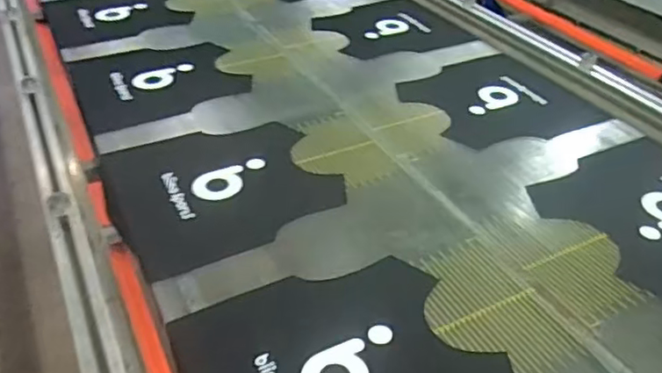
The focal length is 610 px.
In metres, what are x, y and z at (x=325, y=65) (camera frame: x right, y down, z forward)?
(-0.015, -0.327, 1.639)

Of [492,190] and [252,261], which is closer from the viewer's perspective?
[252,261]

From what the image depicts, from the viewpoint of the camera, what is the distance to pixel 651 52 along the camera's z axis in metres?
2.22

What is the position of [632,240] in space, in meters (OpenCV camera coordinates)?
(0.543, 0.098, 1.082)

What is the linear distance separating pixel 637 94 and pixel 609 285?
73.2 cm

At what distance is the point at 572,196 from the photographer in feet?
3.90

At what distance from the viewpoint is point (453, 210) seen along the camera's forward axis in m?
1.15

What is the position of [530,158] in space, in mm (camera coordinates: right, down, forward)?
(421, -59, 1269)

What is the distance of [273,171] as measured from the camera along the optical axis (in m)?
1.21

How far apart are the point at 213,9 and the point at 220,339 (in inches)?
53.30

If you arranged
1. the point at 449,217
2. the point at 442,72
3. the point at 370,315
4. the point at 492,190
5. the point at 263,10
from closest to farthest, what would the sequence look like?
the point at 370,315
the point at 449,217
the point at 492,190
the point at 442,72
the point at 263,10

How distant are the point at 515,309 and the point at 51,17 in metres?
1.80

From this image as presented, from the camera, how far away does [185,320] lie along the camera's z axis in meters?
0.93

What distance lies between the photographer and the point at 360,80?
1592 mm

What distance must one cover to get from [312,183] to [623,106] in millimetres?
785

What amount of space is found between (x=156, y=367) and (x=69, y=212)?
34.6 centimetres

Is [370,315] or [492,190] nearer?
[370,315]

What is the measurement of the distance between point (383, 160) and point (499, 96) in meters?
0.43

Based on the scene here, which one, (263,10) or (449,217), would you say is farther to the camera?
(263,10)

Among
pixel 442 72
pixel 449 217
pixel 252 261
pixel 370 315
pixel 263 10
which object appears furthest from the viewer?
pixel 263 10

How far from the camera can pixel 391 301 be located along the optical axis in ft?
3.10

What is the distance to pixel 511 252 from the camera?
1026 mm

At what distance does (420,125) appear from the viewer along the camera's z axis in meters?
1.37
